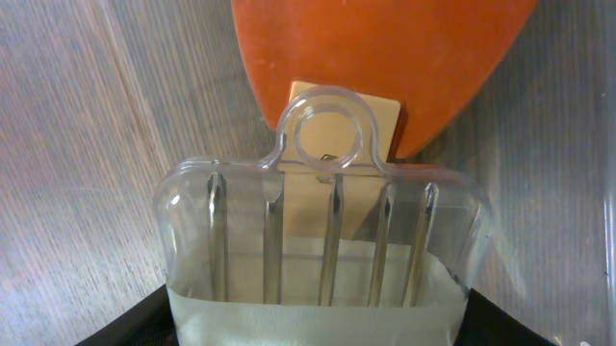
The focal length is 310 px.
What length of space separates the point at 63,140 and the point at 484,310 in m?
0.160

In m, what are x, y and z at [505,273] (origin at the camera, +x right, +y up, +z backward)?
(0.084, -0.043, -0.130)

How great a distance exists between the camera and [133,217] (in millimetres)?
137

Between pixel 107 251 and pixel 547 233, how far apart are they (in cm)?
19.0

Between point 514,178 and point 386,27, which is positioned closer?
point 386,27

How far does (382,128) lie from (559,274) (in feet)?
0.340

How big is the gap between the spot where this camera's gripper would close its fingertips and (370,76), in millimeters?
67

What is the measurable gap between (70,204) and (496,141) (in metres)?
0.180

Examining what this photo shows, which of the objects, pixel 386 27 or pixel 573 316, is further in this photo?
pixel 573 316

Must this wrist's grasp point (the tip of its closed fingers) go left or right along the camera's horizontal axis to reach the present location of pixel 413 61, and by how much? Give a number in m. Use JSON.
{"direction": "right", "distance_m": 0.033}

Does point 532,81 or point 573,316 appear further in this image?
point 573,316

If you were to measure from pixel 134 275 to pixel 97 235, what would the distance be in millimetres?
24

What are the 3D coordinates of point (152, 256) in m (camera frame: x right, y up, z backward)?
(-0.069, -0.038, -0.141)

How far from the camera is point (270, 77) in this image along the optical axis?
0.319ft

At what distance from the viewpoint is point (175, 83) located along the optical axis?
0.398 ft

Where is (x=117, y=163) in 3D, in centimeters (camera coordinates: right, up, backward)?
(-7.9, 0.3, -13.1)

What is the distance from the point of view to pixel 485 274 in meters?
0.131

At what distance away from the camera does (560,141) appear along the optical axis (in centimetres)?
11.6

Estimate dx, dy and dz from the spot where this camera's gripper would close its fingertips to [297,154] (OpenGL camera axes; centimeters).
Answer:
(-0.2, 4.1, -0.6)

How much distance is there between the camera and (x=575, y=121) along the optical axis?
11.4cm

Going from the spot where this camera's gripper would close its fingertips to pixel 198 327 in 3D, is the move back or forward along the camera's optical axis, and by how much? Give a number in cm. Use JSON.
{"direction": "back", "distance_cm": 2.8}

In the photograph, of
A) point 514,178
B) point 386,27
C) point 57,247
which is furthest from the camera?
point 57,247

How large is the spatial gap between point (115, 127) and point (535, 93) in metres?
0.163

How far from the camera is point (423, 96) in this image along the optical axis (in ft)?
0.322

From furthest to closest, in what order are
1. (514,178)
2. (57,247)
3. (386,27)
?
(57,247), (514,178), (386,27)

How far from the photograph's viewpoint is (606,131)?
0.114 m

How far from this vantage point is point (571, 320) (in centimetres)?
13.3
